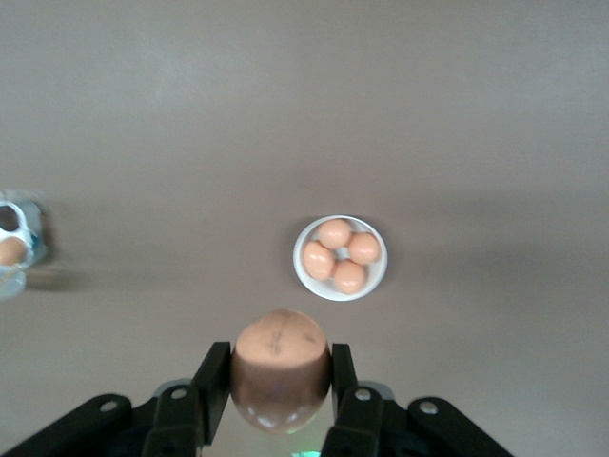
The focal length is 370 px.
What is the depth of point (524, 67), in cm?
44.6
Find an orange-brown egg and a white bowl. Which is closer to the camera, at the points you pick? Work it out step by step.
Orange-brown egg: at (282, 367), depth ~ 14.1 cm
White bowl: at (304, 282), depth ~ 50.1 cm
Comparison: 14.1 < 50.1
Closer: orange-brown egg
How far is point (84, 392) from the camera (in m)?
0.630
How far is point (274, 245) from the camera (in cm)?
53.2
